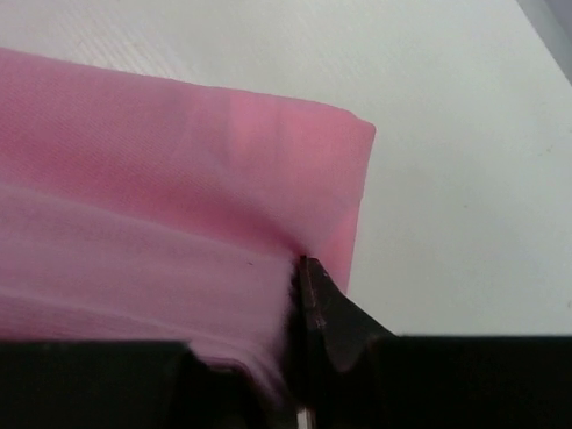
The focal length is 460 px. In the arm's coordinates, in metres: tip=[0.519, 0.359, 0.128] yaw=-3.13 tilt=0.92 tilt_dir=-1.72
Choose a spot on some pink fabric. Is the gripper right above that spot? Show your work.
Pink fabric: pixel (64, 166)
Going straight down, the gripper lands at: (253, 248)
Gap right in the picture ≈ -0.095 m
Gap up in the picture ≈ 0.042 m
Picture right, in the arm's axes = (cos(yaw), sin(yaw)) = (cos(-3.13), sin(-3.13)) = (-1.000, -0.012)
Picture up, in the arm's axes = (-sin(yaw), cos(yaw)) = (0.012, -1.000)
Move = gap right * picture right + gap up * picture up = -0.095 * (-1.000, -0.012) + 0.042 * (0.012, -1.000) = (0.096, -0.041) m
New position = tip + move = (0.519, 0.359) + (0.096, -0.041) = (0.615, 0.318) m
Length of the move = sqrt(0.096^2 + (-0.041)^2) = 0.104 m
Lined up (within 0.02 m)? 0.104 >= 0.02, so no
